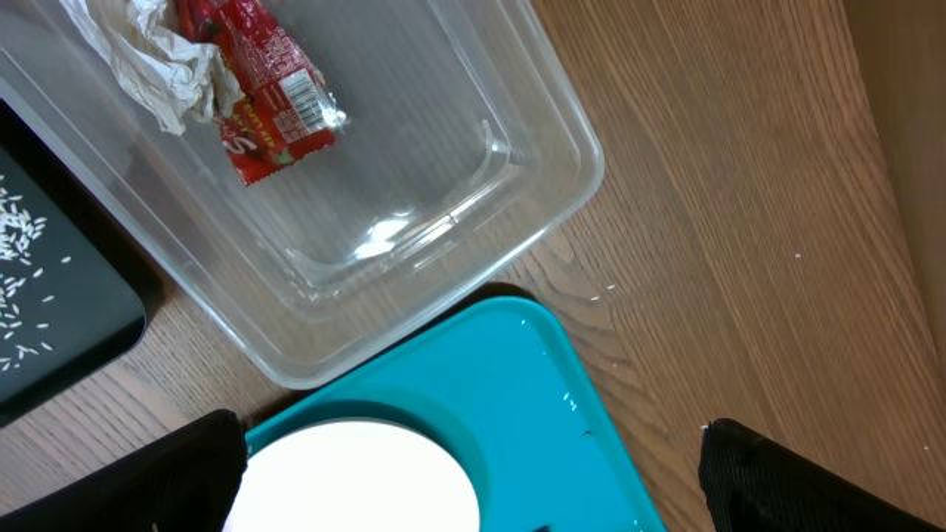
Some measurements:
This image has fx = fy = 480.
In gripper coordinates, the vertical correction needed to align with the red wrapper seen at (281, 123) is 1.1 in up.
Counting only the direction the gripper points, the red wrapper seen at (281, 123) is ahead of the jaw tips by 7.8 in.
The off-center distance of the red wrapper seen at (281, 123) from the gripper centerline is 4.1 in left.
